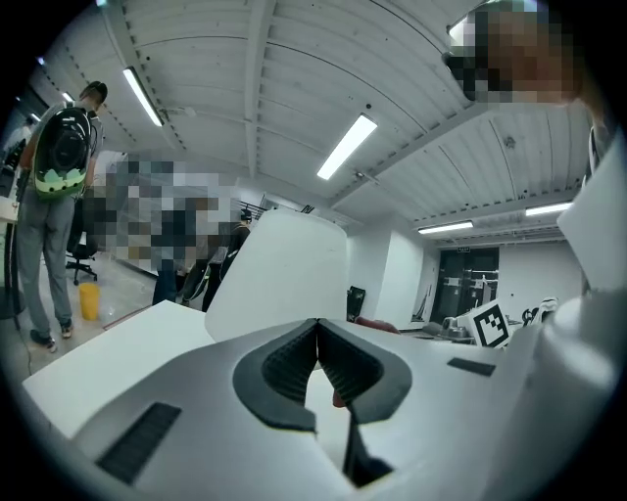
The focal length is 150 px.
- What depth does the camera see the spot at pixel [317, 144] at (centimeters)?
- The camera is 201.4 centimeters from the spot at pixel [317, 144].
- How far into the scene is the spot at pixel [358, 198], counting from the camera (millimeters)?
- Around 3165 millimeters.
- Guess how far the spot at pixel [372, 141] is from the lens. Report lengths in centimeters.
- 168.0 centimeters or so.
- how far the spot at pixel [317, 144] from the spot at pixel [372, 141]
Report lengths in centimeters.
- Around 82.7 centimeters, point to point.
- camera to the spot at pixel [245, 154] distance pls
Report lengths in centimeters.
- Its depth is about 256.0 centimeters.
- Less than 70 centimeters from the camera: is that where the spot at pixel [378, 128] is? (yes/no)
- no
